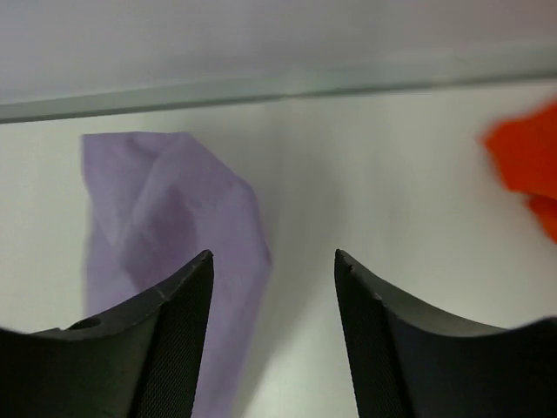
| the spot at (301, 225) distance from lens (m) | 0.339 |
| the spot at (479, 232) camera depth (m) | 0.288 |
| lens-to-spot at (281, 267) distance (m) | 0.340 |
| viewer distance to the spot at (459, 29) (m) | 0.257 |
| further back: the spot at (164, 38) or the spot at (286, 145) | spot at (286, 145) |
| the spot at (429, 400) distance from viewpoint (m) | 0.063 |
